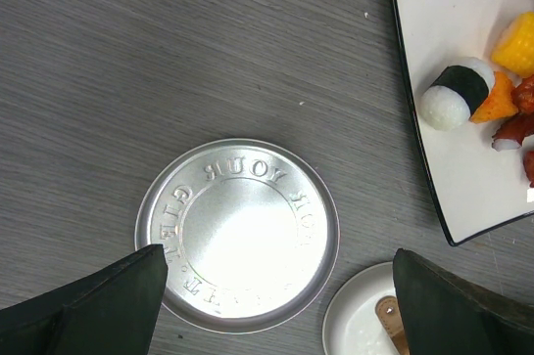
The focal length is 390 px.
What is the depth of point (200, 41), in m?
0.245
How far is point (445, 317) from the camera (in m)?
0.102
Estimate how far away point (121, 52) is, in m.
0.240
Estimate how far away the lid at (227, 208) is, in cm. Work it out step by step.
True span ≈ 14.0 cm
Edges: (198, 148), (281, 321)
Span in pixels = √((281 - 198)² + (321 - 148)²) = 192 px
Distance = focal length × true span / span in pixels = 390 × 14.0 / 192 = 28.4 cm
